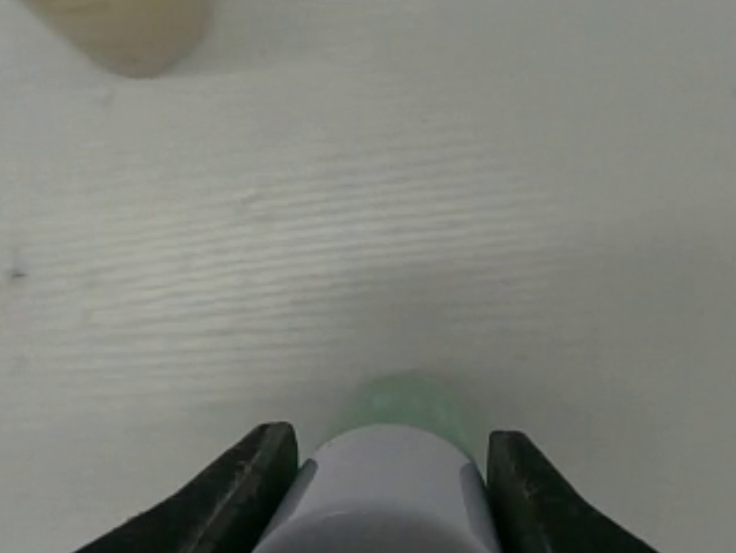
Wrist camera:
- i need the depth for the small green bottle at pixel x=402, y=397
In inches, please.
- Around 8.3 in
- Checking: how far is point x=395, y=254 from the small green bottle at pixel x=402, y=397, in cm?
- Around 3.5 cm
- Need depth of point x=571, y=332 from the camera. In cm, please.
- Around 21.8 cm
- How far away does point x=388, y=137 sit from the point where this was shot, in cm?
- Around 22.1 cm
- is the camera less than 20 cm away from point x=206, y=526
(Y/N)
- Y
